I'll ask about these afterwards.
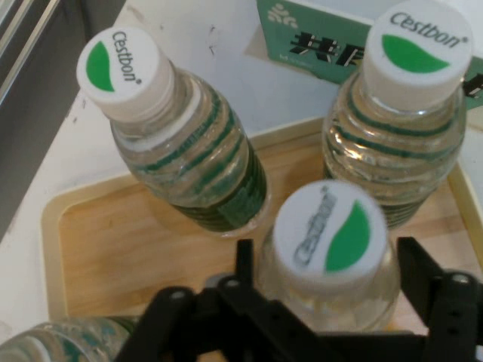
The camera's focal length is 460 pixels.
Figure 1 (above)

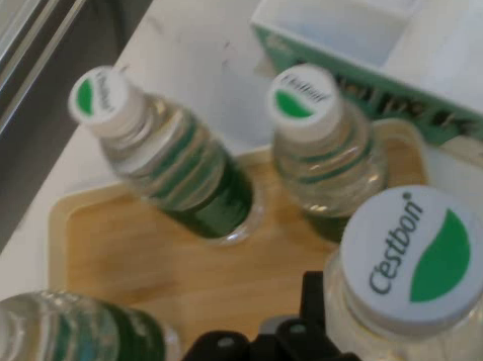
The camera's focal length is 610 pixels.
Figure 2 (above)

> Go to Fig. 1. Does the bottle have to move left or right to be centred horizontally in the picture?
Left
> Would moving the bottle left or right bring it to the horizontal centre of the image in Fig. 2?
Left
